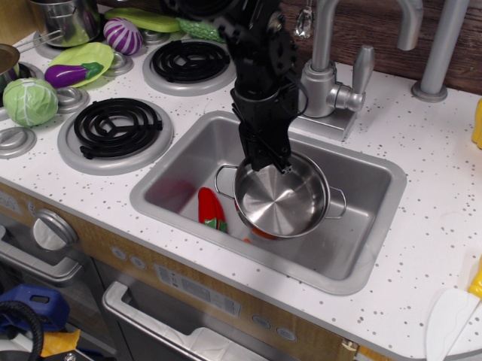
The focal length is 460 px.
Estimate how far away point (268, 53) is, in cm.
36.6
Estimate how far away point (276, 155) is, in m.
0.428
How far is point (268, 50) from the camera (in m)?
0.368
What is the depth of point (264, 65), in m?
0.362
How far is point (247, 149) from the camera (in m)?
0.469
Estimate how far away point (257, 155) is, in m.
0.441
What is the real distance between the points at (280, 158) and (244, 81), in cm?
8.2
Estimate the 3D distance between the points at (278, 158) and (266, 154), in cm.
2.2
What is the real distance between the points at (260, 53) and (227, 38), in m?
0.029
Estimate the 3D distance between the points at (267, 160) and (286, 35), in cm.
14.7
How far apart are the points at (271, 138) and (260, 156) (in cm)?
3.0
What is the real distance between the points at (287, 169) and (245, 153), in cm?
6.7
